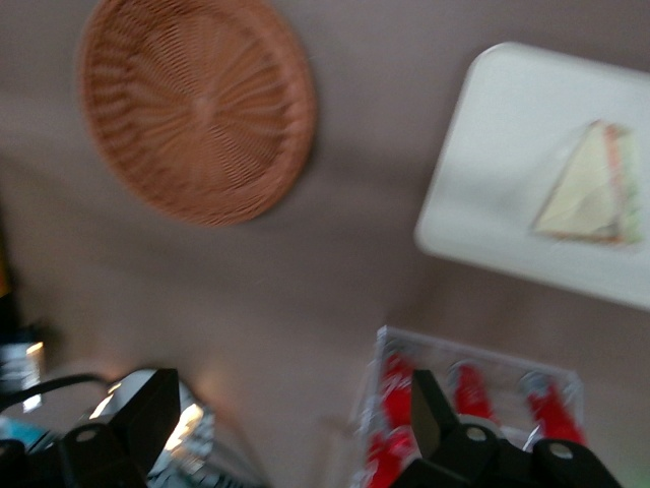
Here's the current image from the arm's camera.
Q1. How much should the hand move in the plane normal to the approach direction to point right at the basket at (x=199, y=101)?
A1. 15.0 cm to the left, then 18.3 cm up.

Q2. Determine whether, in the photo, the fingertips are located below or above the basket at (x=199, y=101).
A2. Below.

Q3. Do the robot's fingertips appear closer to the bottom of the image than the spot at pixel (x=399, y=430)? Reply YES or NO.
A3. NO.

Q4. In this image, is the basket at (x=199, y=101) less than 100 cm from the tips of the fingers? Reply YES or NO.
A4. YES.

